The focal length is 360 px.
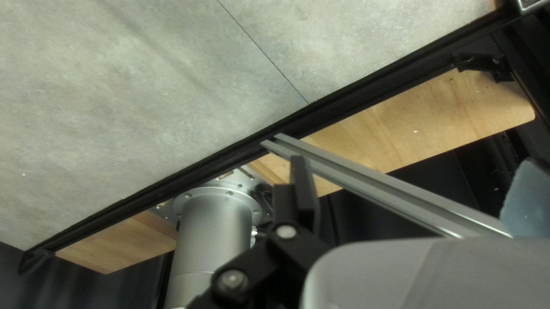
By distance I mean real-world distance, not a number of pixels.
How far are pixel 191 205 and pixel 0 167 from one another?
24.0 cm

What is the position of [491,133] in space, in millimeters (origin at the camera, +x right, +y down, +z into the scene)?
(219, -21, 376)

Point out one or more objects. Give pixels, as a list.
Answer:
- metal rail [377, 185]

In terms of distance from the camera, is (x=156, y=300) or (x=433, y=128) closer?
(x=433, y=128)

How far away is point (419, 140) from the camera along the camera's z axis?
1.267 feet

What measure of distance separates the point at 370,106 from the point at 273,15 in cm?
13.3

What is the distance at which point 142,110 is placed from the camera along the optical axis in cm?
35.3

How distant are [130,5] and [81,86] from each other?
4.17 inches

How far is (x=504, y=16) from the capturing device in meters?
0.27

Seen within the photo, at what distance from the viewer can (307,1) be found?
0.27 metres

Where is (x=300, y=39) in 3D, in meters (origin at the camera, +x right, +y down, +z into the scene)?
(0.020, -0.092, 0.292)

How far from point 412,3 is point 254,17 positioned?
0.379 ft

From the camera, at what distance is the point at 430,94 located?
338mm

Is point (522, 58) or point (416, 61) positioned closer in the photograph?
point (522, 58)

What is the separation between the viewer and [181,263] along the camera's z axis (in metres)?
0.41

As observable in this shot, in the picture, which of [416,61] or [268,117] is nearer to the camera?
[416,61]

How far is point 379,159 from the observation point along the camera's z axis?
1.352 feet

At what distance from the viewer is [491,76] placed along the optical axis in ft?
1.05
